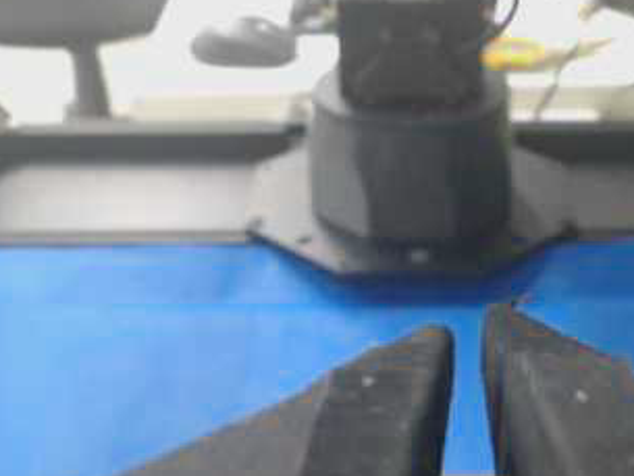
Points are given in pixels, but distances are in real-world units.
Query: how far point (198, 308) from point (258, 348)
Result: 5.4 cm
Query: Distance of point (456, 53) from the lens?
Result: 74.8 cm
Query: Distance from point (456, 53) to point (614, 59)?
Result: 42.7 cm
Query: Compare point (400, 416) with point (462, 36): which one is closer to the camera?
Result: Point (400, 416)
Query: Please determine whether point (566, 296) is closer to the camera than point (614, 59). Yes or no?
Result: Yes
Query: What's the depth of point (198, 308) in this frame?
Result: 76.1 cm
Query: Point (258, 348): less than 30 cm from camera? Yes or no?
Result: No
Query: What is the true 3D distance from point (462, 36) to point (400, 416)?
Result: 64.9 cm
